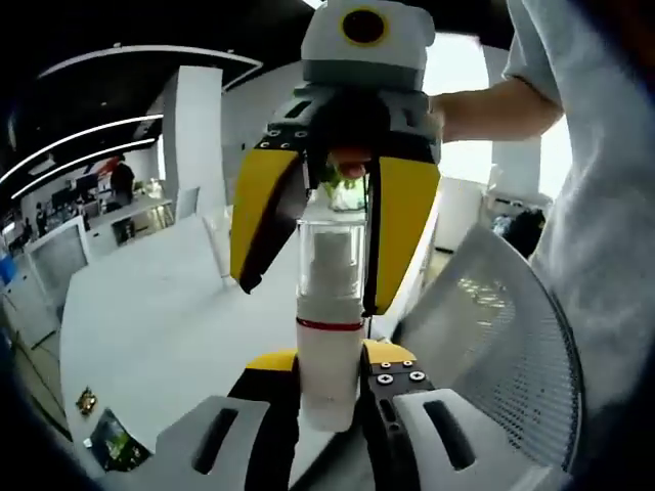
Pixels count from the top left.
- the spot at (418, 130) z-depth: 7.6 cm
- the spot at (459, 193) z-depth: 200.6 cm
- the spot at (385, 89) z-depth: 10.1 cm
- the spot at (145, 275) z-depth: 48.5 cm
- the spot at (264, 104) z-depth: 267.6 cm
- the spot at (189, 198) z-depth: 157.8 cm
